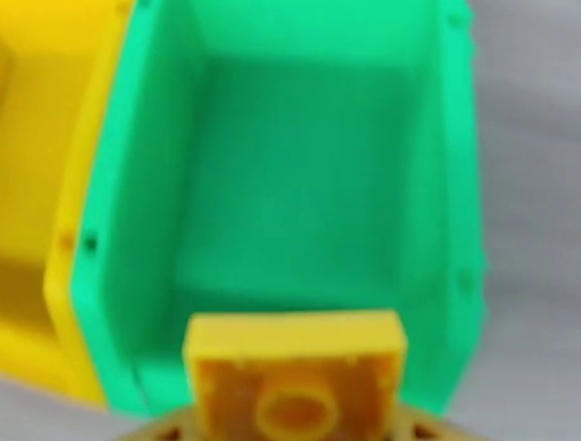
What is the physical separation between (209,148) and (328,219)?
0.064 m

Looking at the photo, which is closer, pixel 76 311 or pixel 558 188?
pixel 76 311

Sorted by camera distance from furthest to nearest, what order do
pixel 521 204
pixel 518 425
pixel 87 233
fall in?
1. pixel 521 204
2. pixel 518 425
3. pixel 87 233

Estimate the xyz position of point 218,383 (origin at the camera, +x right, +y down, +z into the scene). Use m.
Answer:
(-0.010, 0.023, 0.072)

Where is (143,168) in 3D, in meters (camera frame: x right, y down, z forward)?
(-0.051, -0.018, 0.179)

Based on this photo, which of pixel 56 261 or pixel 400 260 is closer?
pixel 56 261

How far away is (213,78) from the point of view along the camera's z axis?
248mm

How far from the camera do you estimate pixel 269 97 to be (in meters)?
0.245

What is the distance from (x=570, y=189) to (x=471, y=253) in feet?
0.385

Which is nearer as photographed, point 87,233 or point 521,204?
point 87,233

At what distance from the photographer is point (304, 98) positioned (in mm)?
244

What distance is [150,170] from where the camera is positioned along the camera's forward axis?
187 mm

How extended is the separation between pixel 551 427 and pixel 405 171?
0.451 feet

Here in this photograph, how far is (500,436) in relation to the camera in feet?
0.671

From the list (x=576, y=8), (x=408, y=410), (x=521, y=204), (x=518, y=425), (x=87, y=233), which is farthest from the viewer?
(x=576, y=8)

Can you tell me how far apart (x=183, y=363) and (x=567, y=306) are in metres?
0.169

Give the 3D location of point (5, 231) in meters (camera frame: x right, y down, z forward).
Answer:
(-0.144, 0.008, 0.238)

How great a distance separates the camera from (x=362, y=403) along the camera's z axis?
0.240 ft

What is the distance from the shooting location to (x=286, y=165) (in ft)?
0.777

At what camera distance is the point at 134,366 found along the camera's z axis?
0.573ft

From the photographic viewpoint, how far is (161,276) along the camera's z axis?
21.0cm

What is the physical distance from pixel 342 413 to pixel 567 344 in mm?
184

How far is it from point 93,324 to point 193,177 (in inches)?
3.85
